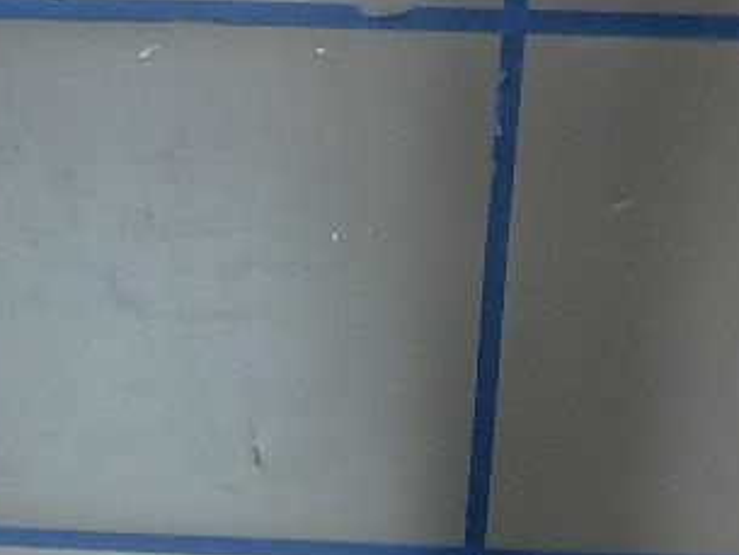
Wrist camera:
The surface at column 110, row 78 appears at a camera distance of nineteen inches.
Between the surface at column 708, row 517 and the surface at column 536, row 461, the distance is three inches.
Straight-line distance, the surface at column 197, row 98 to the surface at column 439, row 272: five inches.
As far as I can tell, the surface at column 536, row 461 is twenty inches from the camera.
The distance separating the surface at column 636, row 459 and the surface at column 3, row 418 is roughly eleven inches.
